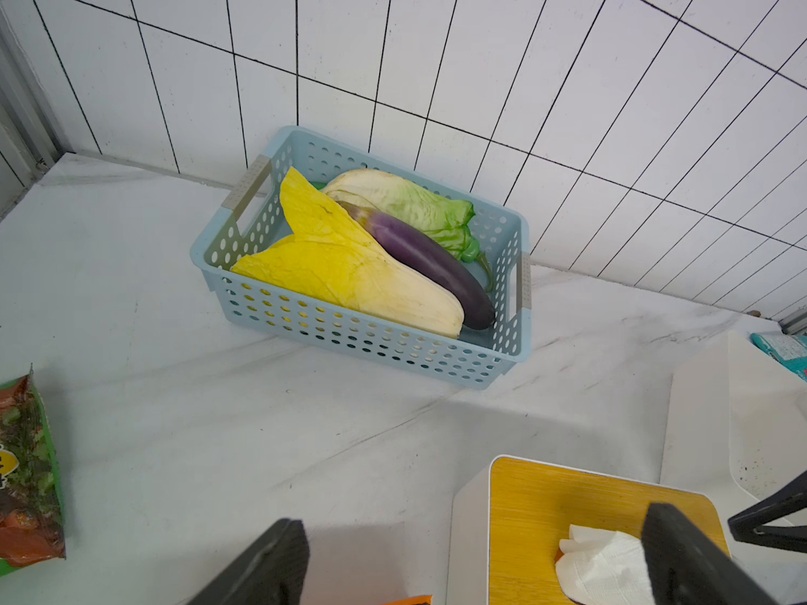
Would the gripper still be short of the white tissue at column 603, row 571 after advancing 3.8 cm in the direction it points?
Yes.

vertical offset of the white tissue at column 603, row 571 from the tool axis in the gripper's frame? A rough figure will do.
It's 16 cm down in the gripper's frame.

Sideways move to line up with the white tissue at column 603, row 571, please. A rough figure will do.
I'd say 10 cm right.

